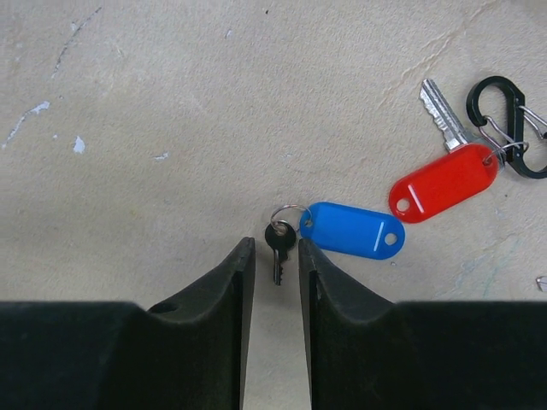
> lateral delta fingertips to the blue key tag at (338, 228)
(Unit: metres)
0.028 right
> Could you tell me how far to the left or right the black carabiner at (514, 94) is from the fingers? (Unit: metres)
0.098 right
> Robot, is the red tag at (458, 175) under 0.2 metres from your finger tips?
Yep.
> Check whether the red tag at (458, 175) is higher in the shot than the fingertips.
Yep.
